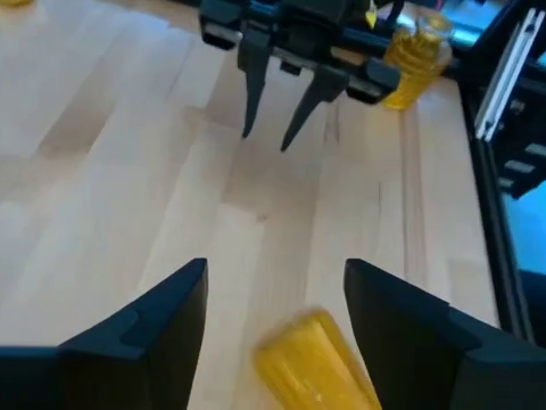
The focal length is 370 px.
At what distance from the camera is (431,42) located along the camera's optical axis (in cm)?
42.7

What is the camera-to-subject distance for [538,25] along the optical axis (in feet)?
1.528

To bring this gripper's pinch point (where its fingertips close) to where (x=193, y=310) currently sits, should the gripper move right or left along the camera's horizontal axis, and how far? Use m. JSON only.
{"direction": "left", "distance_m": 0.019}

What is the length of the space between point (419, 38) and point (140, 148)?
0.332 metres

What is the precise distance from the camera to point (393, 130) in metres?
0.470

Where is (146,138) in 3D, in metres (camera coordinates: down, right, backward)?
(-0.070, -0.133, -0.376)

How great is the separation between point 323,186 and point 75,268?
0.252 metres

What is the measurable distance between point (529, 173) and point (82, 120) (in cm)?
69.3

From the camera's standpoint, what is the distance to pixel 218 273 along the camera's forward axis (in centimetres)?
32.0

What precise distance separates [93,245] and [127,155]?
3.99 inches

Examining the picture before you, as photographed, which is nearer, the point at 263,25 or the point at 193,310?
the point at 193,310

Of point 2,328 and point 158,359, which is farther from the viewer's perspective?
point 2,328

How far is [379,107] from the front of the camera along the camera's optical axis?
0.486 metres

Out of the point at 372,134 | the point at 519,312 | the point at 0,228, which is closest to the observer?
the point at 0,228

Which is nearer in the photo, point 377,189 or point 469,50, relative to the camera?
point 377,189

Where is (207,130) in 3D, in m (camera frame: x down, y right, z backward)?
(-0.082, -0.073, -0.401)

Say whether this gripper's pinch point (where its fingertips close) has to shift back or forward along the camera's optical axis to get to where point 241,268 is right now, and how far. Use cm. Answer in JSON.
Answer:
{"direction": "forward", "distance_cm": 21.8}

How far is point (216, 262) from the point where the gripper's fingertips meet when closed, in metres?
0.223

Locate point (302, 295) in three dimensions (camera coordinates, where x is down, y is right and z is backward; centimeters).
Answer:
(8.0, 2.5, -32.8)

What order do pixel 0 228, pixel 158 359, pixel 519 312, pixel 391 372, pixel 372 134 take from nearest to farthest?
pixel 158 359
pixel 391 372
pixel 0 228
pixel 519 312
pixel 372 134

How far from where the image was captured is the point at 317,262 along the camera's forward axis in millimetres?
349

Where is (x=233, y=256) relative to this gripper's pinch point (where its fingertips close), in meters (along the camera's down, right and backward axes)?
(0.027, -0.037, -0.221)

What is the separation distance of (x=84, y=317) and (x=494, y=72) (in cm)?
56.3

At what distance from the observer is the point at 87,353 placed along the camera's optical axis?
0.123 ft

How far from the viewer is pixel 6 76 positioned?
0.374 m

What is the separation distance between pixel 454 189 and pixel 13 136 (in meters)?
0.476

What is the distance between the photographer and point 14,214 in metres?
0.301
